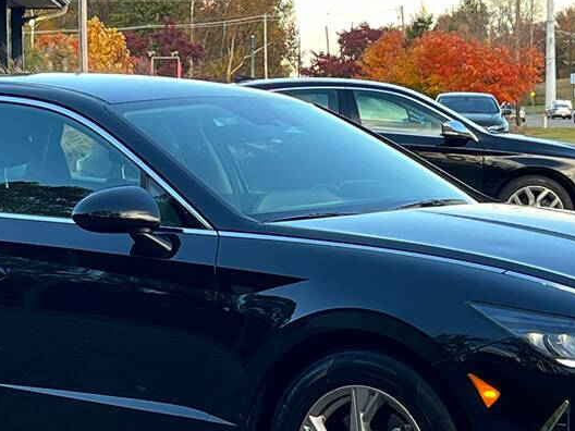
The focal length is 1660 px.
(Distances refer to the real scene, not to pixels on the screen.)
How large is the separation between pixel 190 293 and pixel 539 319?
1190 mm

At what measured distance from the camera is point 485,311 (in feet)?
16.8

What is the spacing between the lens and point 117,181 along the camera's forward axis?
589 centimetres

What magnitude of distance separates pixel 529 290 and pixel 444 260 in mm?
297

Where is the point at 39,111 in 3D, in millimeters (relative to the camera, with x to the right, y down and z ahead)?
(-926, -389, 6171)

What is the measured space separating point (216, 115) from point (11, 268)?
1014mm

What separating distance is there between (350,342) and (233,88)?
1.86 meters

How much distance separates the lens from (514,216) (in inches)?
241

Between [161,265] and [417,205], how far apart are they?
3.52ft

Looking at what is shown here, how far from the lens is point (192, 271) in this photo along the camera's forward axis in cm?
555

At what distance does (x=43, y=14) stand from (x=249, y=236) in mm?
37998

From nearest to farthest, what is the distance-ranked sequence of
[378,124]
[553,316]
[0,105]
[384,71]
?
1. [553,316]
2. [0,105]
3. [378,124]
4. [384,71]

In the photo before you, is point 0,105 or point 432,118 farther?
point 432,118

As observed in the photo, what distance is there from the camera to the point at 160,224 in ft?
18.5

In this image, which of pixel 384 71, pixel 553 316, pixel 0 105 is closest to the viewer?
pixel 553 316

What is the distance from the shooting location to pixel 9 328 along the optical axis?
5.88 m

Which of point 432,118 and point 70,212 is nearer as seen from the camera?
point 70,212

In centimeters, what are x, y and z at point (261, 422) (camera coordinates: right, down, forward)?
(-8, 68, 547)

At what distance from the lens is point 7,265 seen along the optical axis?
19.3ft

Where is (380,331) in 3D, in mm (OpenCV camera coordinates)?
(290, 362, 5211)

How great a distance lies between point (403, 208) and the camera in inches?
238

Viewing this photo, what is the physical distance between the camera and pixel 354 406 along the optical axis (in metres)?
5.28

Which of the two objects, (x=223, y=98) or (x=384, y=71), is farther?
(x=384, y=71)
